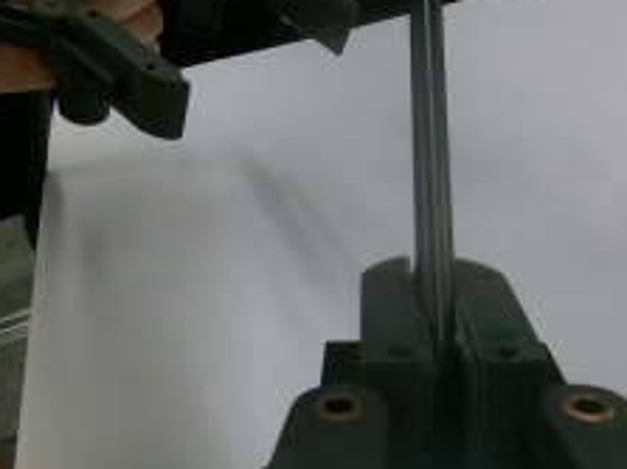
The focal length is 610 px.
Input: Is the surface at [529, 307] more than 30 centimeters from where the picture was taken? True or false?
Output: False.
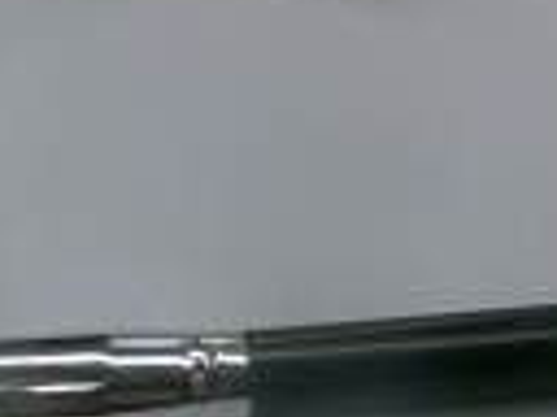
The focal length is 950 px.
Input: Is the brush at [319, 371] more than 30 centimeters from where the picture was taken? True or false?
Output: False.
